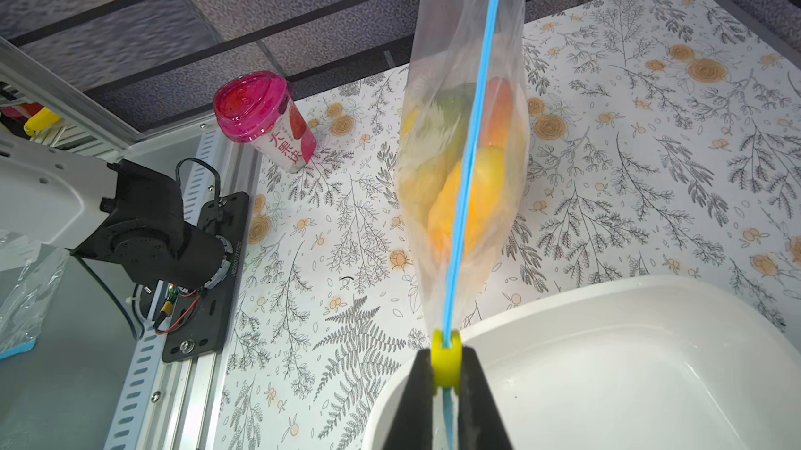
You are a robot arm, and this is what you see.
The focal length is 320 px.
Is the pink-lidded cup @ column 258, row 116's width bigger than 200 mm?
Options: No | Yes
No

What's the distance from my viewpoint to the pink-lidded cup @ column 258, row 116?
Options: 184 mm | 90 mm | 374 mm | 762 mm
374 mm

